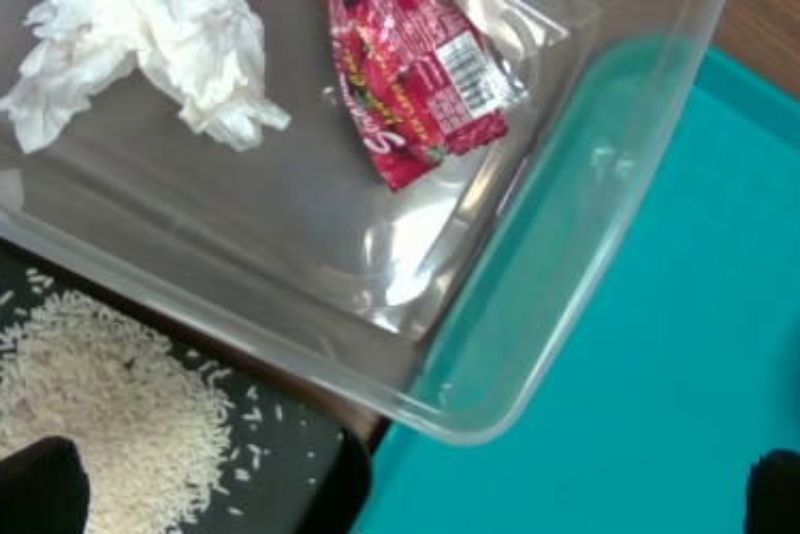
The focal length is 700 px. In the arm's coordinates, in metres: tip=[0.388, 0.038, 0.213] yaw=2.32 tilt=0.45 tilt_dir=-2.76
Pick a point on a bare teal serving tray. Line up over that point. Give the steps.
Bare teal serving tray: at (572, 517)
Spot straight below the gripper: (333, 289)
Offset right in the picture ≈ 0.117 m
Offset up in the picture ≈ -0.113 m
Picture right, in the arm's axes = (cos(yaw), sin(yaw)) = (cos(2.32), sin(2.32)) = (-0.681, 0.732)
Picture up, in the arm's axes = (-sin(yaw), cos(yaw)) = (-0.732, -0.681)
Move = offset right × picture right + offset up × picture up = 0.117 × (-0.681, 0.732) + (-0.113) × (-0.732, -0.681) = (0.003, 0.163) m
Target = tip + move = (0.388, 0.038) + (0.003, 0.163) = (0.391, 0.201) m
Length of the move = √(0.003² + 0.163²) = 0.163 m
Lined up before the move (within 0.02 m)? 0.163 ≥ 0.02, so no
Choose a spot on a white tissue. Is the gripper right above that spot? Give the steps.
White tissue: at (131, 13)
Spot straight below the gripper: (333, 289)
Offset right in the picture ≈ -0.074 m
Offset up in the picture ≈ 0.104 m
Picture right, in the arm's axes = (cos(yaw), sin(yaw)) = (cos(2.32), sin(2.32)) = (-0.681, 0.732)
Picture up, in the arm's axes = (-sin(yaw), cos(yaw)) = (-0.732, -0.681)
Move = offset right × picture right + offset up × picture up = -0.074 × (-0.681, 0.732) + 0.104 × (-0.732, -0.681) = (-0.026, -0.125) m
Target = tip + move = (0.388, 0.038) + (-0.026, -0.125) = (0.362, -0.087) m
Length of the move = √((-0.026)² + (-0.125)²) = 0.128 m
Lined up (within 0.02 m)? 0.128 ≥ 0.02, so no
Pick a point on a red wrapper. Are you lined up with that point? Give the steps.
Red wrapper: at (429, 90)
Spot straight below the gripper: (333, 289)
Offset right in the picture ≈ 0.037 m
Offset up in the picture ≈ 0.086 m
Picture right, in the arm's axes = (cos(yaw), sin(yaw)) = (cos(2.32), sin(2.32)) = (-0.681, 0.732)
Picture up, in the arm's axes = (-sin(yaw), cos(yaw)) = (-0.732, -0.681)
Move = offset right × picture right + offset up × picture up = 0.037 × (-0.681, 0.732) + 0.086 × (-0.732, -0.681) = (-0.088, -0.031) m
Target = tip + move = (0.388, 0.038) + (-0.088, -0.031) = (0.300, 0.007) m
Length of the move = √((-0.088)² + (-0.031)²) = 0.093 m
Lined up (within 0.02 m)? 0.093 ≥ 0.02, so no
